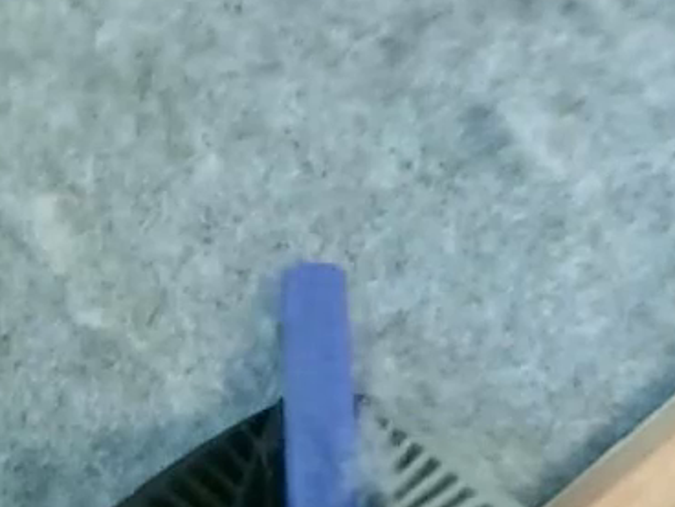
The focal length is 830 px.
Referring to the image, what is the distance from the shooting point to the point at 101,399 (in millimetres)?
128

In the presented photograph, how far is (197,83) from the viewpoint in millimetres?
116

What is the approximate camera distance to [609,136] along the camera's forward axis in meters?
0.108

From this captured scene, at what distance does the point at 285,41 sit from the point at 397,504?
2.44 inches

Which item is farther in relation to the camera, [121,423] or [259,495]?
[121,423]

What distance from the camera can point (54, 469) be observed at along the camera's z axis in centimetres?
13.2

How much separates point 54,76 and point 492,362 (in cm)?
7.4

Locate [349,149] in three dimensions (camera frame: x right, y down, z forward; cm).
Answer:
(0.2, -1.4, 11.4)

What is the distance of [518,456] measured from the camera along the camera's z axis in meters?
0.120

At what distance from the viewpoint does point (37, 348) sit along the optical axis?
5.05 inches

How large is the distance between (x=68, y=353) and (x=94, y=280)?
1.3 centimetres

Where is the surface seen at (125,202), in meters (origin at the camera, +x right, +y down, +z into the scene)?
(-0.031, -0.007, 0.121)

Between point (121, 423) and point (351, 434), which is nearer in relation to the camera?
point (351, 434)

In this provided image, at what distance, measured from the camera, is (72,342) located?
127mm

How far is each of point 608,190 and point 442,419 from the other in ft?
0.131

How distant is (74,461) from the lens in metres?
0.131

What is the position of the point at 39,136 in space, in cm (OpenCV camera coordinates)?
(-4.3, -1.7, 12.1)

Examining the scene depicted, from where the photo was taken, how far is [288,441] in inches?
4.20

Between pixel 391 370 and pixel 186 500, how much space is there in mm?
35
